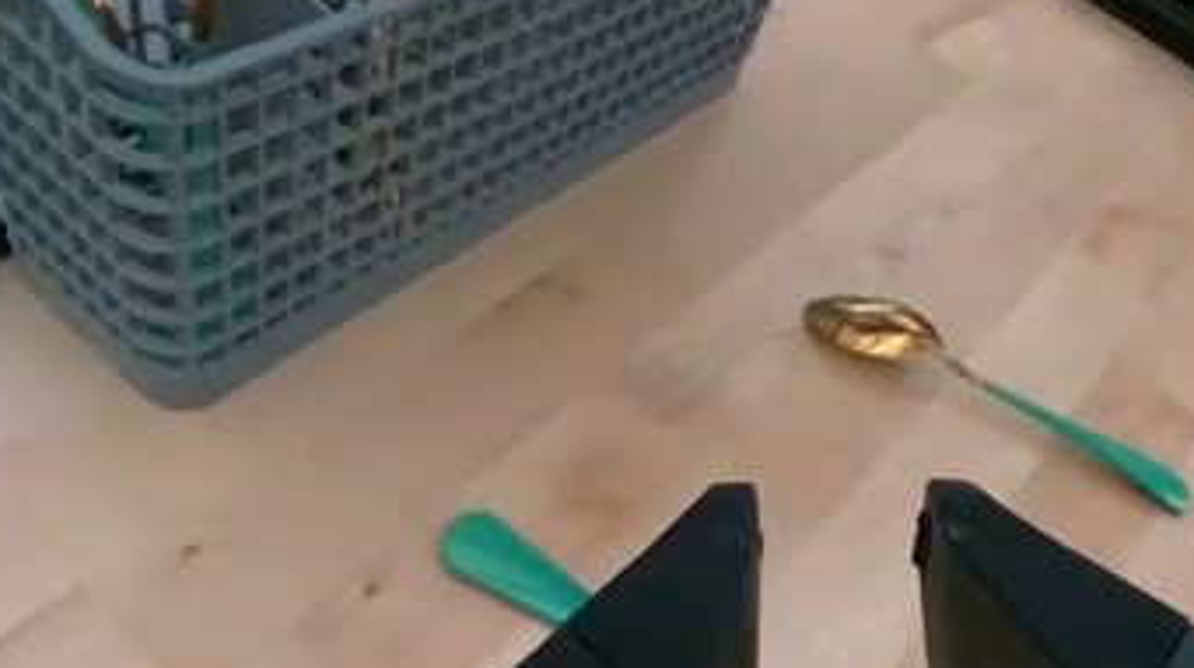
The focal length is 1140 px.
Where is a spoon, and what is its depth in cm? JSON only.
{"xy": [964, 379], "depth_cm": 45.3}
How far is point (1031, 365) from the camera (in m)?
0.47
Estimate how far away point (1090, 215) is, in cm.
55.2
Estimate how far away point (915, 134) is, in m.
0.55
